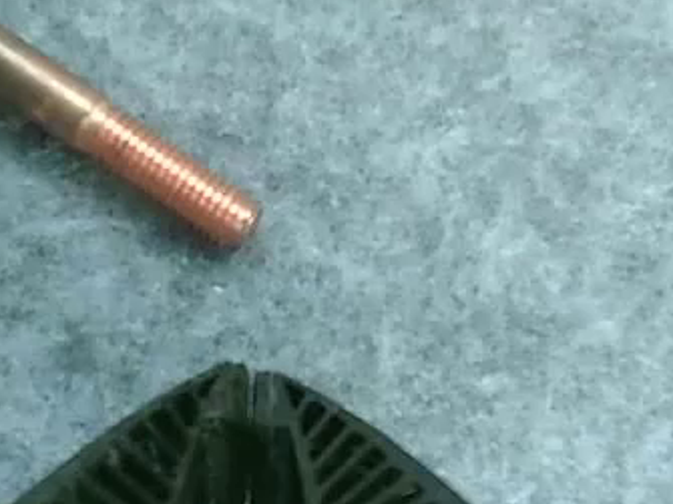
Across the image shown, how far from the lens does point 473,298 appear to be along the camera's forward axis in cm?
14.1

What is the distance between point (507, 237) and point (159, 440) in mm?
63

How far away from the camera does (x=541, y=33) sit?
14.6 cm

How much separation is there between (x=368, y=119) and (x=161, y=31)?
36mm

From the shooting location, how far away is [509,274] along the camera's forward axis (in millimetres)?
142

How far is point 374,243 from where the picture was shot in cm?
14.2

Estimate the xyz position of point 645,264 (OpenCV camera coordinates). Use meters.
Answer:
(0.048, 0.002, 0.143)

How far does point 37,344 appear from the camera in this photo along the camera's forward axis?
13.8 cm

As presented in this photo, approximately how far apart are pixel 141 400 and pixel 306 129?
0.049m

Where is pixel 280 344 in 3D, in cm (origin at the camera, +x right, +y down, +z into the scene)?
(-0.9, 1.4, 13.9)

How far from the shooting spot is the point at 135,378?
0.138 metres

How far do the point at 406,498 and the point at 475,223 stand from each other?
0.054 m

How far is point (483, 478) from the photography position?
0.138 metres

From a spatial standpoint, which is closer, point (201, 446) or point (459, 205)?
point (201, 446)

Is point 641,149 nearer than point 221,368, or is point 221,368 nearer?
point 221,368

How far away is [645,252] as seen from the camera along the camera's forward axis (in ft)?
0.469

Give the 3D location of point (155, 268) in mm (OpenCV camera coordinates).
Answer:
(-28, 2, 140)

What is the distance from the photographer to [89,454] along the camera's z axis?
0.340 feet
